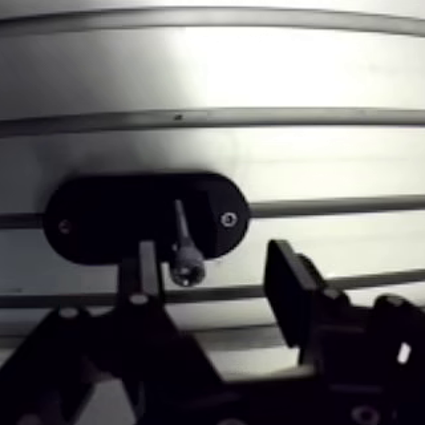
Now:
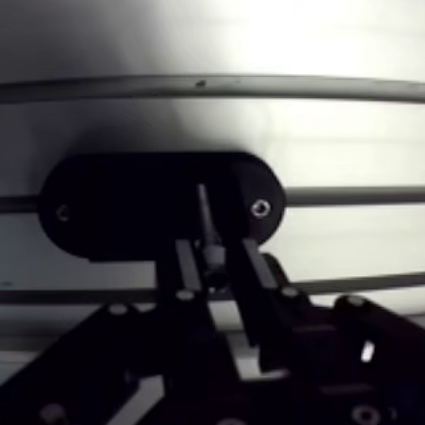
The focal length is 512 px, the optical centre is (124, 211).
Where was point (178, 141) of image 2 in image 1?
[159, 165]
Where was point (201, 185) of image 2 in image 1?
[177, 200]
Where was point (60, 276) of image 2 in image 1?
[63, 283]
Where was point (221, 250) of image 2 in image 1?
[195, 256]
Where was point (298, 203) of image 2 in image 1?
[262, 215]
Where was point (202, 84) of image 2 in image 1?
[179, 117]
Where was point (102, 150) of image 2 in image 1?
[97, 174]
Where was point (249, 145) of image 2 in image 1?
[218, 167]
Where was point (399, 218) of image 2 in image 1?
[355, 226]
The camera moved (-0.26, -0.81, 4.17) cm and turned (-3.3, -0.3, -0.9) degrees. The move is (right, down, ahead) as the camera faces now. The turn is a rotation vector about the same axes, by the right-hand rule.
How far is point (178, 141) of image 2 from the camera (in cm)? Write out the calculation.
Match in image 1: (159, 165)
Lens distortion: small
With the camera's turn undone = (159, 165) rotated by (3.3, 0.3, 0.9) degrees = (163, 136)
Parallax in x = 163 − 178 = -15 px
Pixels from centre = 163 − 124 = 39 px
Depth = (focal length × move right − pixels from centre × move ahead) ÷ parallax = (512 × (-0.26) − 39 × 4.17) ÷ (-15) = (-133.12 − 162.63) ÷ (-15) = -295.75 ÷ (-15) = 19.7 cm
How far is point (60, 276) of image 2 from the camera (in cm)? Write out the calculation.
Match in image 1: (63, 283)
Lens distortion: small
With the camera's turn undone = (63, 283) rotated by (3.3, 0.3, 0.9) degrees = (65, 252)
Parallax in y = 252 − 276 = -24 px
Pixels from centre = 252 − 211 = 41 px
Depth = (focal length × move down − pixels from centre × move ahead) ÷ parallax = (512 × (-0.81) − 41 × 4.17) ÷ (-24) = (-414.72 − 170.97) ÷ (-24) = -585.69 ÷ (-24) = 24.4 cm
